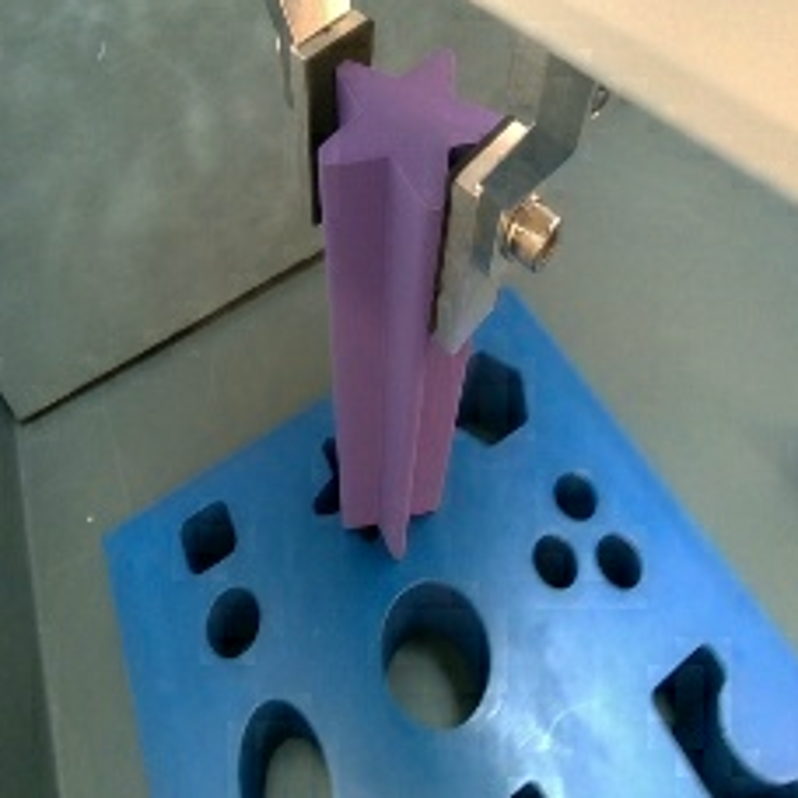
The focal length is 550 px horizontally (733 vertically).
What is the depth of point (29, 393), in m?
0.340
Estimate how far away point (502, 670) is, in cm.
21.2
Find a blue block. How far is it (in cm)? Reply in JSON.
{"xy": [617, 652], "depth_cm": 21.2}
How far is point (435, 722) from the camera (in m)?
0.247
